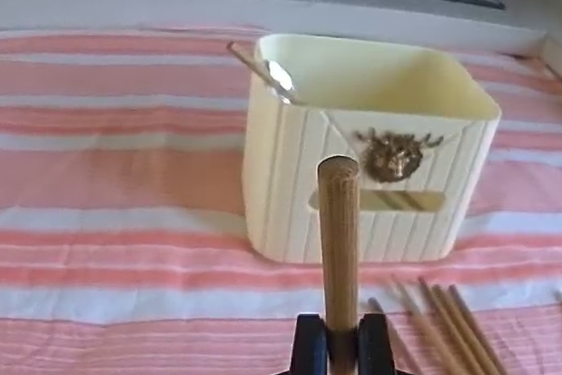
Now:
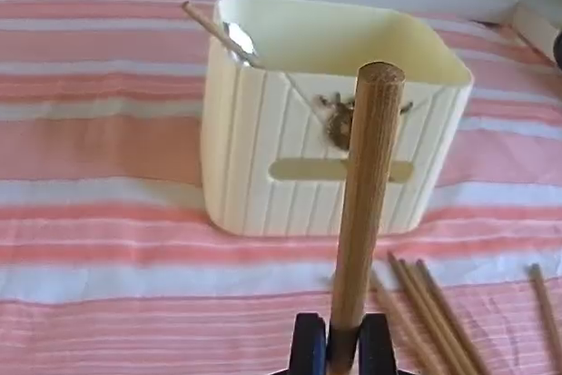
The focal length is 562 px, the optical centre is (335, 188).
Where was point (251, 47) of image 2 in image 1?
[290, 84]
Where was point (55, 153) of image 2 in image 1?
[103, 183]
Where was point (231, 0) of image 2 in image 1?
[271, 39]
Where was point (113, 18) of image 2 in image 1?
[155, 53]
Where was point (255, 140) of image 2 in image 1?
[296, 172]
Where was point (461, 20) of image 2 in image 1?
[491, 53]
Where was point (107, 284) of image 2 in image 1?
[155, 306]
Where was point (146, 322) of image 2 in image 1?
[193, 342]
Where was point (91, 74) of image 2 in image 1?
[135, 108]
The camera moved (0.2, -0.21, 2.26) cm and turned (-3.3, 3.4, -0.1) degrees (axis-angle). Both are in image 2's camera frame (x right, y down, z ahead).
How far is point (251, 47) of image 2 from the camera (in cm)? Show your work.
Same point in image 1: (290, 84)
Lens distortion: small
Corrected for the turn = (290, 84) rotated by (3.3, -3.4, 0.1) degrees = (256, 49)
Shift in x = 256 - 251 = 5 px, too small to triangulate
Estimated depth ≈ 40.1 cm
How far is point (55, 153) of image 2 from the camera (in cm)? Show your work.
Same point in image 1: (103, 183)
Lens distortion: too large to triangulate
Estimated depth ≈ 39.5 cm
